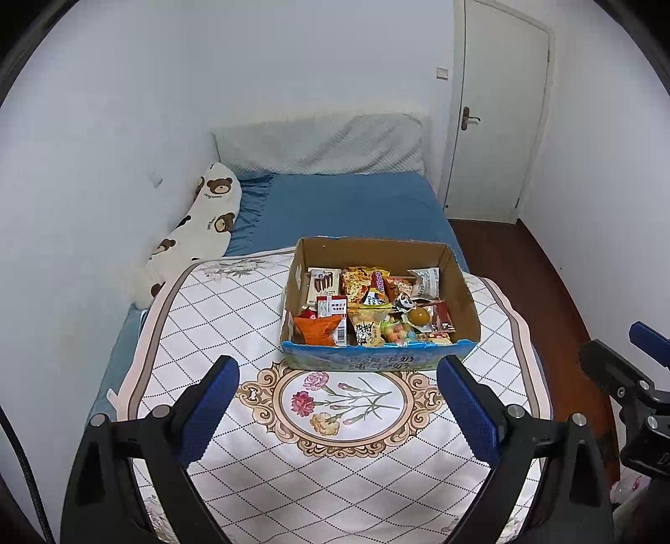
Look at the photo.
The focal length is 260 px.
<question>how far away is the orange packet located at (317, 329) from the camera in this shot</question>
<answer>Somewhere near 45.5 cm.</answer>
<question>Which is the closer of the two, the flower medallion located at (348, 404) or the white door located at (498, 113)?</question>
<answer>The flower medallion, by the look of it.</answer>
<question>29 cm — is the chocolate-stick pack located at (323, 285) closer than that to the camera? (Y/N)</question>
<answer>N</answer>
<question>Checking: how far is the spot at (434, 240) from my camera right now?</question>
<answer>Maybe 124.0 cm.</answer>
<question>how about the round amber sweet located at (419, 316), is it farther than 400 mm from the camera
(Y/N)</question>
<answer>Y</answer>
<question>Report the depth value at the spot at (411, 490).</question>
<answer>33.4 cm or so.</answer>
